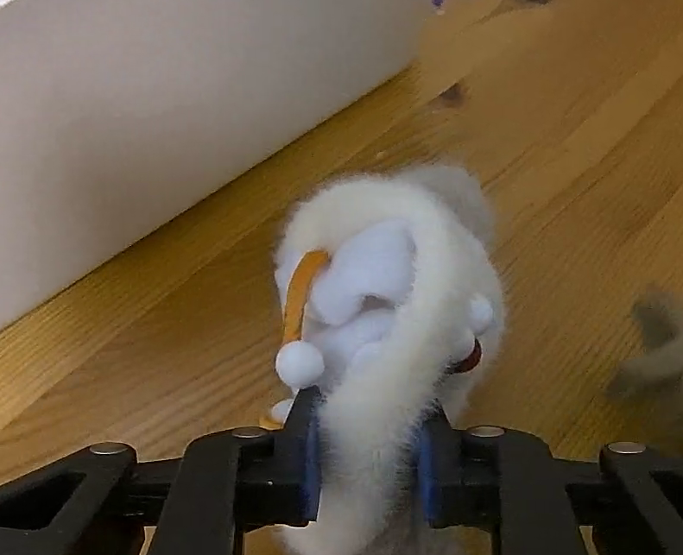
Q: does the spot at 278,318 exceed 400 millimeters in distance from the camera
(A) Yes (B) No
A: B
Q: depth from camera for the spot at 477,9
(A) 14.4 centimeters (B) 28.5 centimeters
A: B
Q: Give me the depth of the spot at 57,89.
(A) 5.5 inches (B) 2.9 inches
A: A
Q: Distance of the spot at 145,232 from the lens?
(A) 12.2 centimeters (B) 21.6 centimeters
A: B
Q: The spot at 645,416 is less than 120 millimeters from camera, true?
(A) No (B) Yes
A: A
